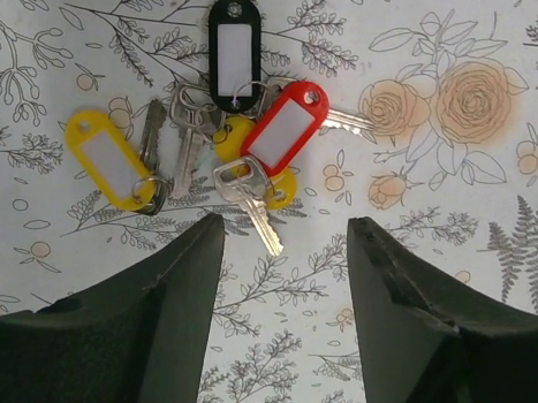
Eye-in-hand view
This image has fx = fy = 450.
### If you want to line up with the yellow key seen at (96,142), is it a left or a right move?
That's left.

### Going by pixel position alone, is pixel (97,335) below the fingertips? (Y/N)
Y.

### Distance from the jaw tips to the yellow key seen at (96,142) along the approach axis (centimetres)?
The yellow key seen at (96,142) is 5.2 centimetres ahead.

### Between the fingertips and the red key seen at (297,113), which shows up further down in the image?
In the image, the fingertips appear further down.

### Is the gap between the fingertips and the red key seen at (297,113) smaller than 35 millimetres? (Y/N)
N.

